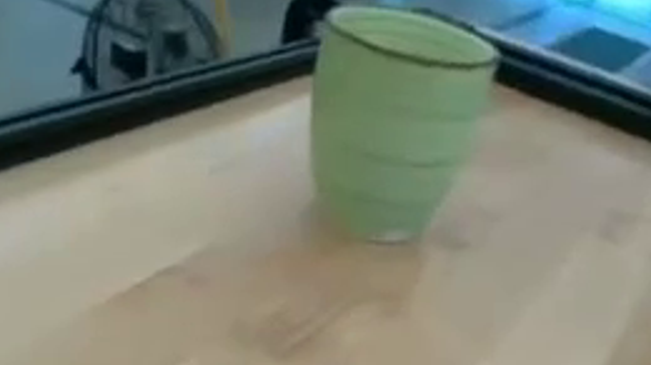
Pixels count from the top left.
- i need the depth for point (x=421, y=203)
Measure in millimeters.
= 417
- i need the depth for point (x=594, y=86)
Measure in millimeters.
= 737
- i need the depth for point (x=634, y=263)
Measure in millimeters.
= 463
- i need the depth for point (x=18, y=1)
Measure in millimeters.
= 3523
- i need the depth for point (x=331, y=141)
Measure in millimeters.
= 407
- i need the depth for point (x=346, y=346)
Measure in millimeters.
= 339
